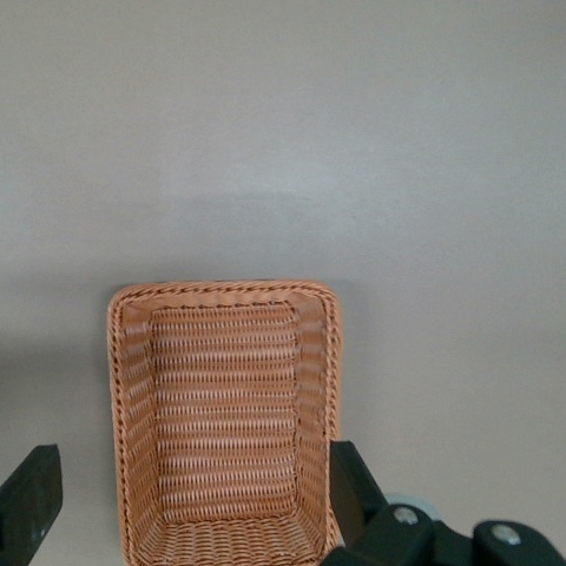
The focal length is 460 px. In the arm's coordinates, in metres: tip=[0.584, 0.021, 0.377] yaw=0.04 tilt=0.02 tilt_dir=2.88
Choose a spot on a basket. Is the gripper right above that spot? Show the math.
Basket: pixel (224, 368)
Where the gripper would land: (220, 303)
Offset right in the picture: about 0.004 m
Offset up in the picture: about -0.080 m
Picture right, in the arm's axes = (cos(yaw), sin(yaw)) = (cos(0.04), sin(0.04)) = (0.999, 0.040)
Picture up, in the arm's axes = (-sin(yaw), cos(yaw)) = (-0.040, 0.999)
Move = offset right * picture right + offset up * picture up = 0.004 * (0.999, 0.040) + (-0.080) * (-0.040, 0.999) = (0.007, -0.080) m
New position = tip + move = (0.584, 0.021) + (0.007, -0.080) = (0.591, -0.059) m
Length of the move = sqrt(0.007^2 + (-0.080)^2) = 0.080 m
Lined up (within 0.02 m)? 0.080 >= 0.02, so no
